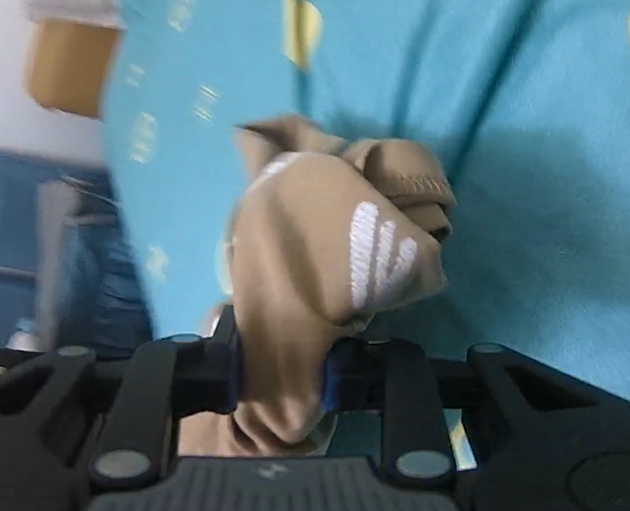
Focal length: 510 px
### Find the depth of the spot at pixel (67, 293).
Approx. 104.0 centimeters.

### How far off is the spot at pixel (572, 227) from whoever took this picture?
Approx. 18.8 centimeters.

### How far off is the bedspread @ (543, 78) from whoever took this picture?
Approx. 19.8 centimeters.

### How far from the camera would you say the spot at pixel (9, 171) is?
Approx. 118.9 centimeters.

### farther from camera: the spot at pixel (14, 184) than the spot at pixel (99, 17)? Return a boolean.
True

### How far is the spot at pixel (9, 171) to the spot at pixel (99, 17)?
Approx. 54.8 centimeters.

